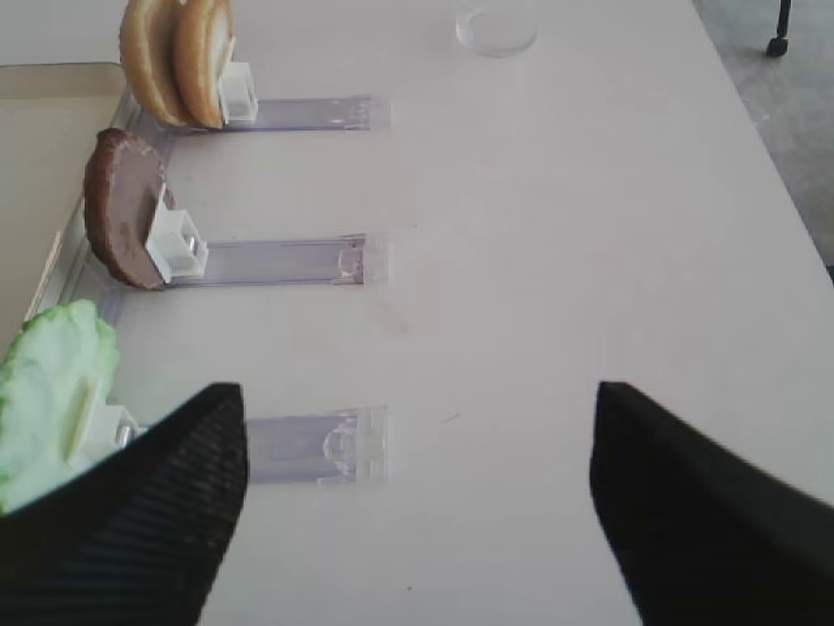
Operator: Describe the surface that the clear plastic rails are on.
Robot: They are on a plain, pale tabletop.
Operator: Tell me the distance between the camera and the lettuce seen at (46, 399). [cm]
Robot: 27.0
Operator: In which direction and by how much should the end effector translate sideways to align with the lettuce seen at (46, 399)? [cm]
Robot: left by 15.6
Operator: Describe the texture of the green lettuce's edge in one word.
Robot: Ruffled
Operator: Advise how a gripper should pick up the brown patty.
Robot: Grip the attached white block.
